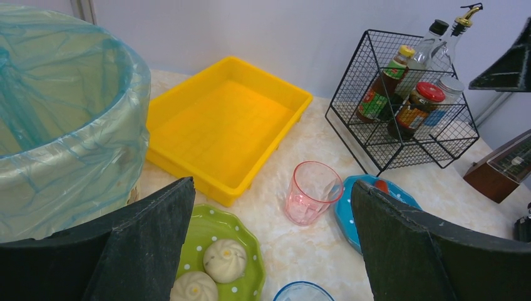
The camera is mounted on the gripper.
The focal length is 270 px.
Q1. To move the view from the pink cup at column 315, row 185 over to the red-lidded jar at column 426, row 96, should the frame pan right or left?
A1. Right.

Q2. Turn this picture upside down. Is the pink cup at column 315, row 185 then on the right or left of the red-lidded jar at column 426, row 96?
A2. Right.

Q3. Would a line sliding down from the top of the photo reach the pink cup at column 315, row 185 before the bottle at column 386, row 83?
A3. No.

